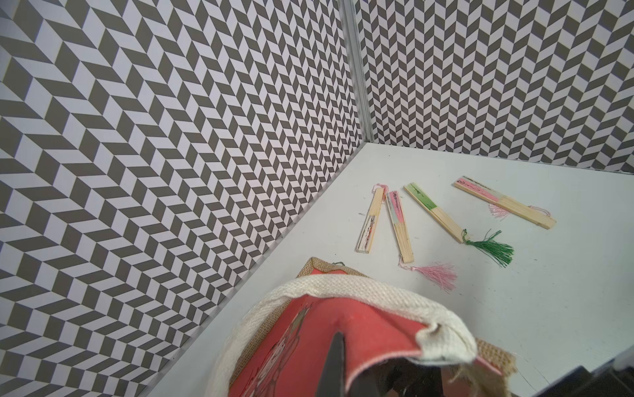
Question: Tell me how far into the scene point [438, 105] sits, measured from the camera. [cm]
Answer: 66.5 cm

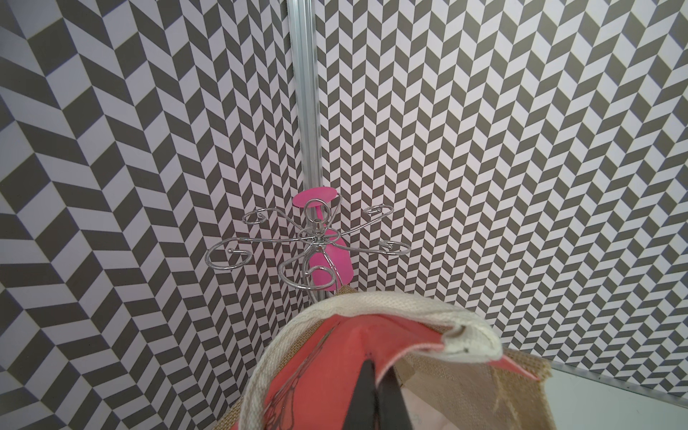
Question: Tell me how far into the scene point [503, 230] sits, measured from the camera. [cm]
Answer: 45.4 cm

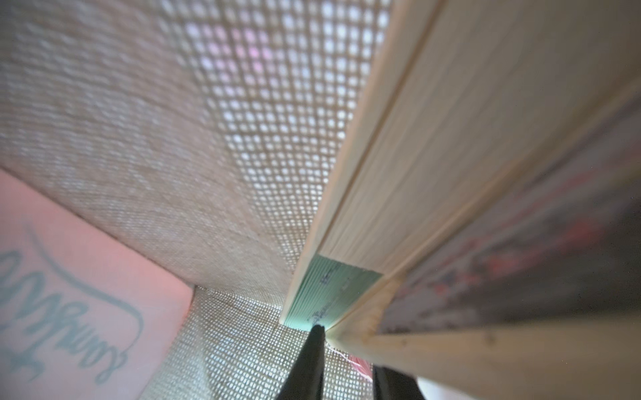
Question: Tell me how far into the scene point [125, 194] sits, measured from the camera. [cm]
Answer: 7.7 cm

